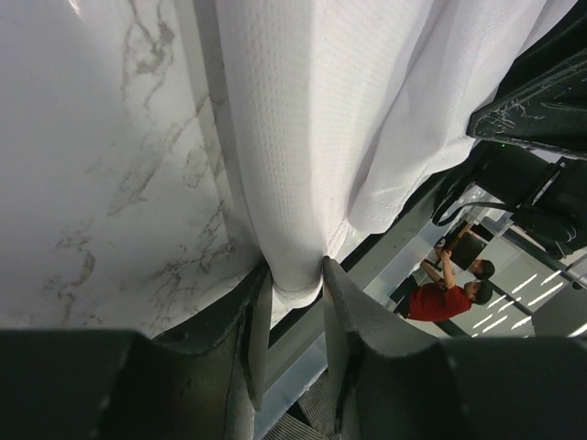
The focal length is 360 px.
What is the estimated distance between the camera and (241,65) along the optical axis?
0.220ft

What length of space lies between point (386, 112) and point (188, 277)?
9.1 centimetres

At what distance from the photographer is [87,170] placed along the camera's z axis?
6.2cm

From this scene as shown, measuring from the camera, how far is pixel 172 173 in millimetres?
78

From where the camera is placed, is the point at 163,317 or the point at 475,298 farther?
the point at 475,298

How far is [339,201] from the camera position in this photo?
0.148 metres

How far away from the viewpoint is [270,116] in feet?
0.250

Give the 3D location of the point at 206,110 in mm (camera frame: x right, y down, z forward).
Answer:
(-19, -23, 74)

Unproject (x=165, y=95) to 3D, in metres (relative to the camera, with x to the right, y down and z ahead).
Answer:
(-0.024, -0.023, 0.064)

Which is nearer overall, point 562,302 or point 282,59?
point 282,59

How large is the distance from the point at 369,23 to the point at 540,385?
8.8cm

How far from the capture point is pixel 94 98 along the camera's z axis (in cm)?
5.5

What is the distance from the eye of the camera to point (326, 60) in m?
0.086

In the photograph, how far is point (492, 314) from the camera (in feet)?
12.210

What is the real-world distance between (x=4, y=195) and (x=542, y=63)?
0.245 m

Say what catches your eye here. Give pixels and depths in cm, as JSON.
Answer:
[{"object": "white t-shirt", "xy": [304, 137], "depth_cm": 8.6}, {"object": "table", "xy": [111, 165], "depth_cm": 6.5}]
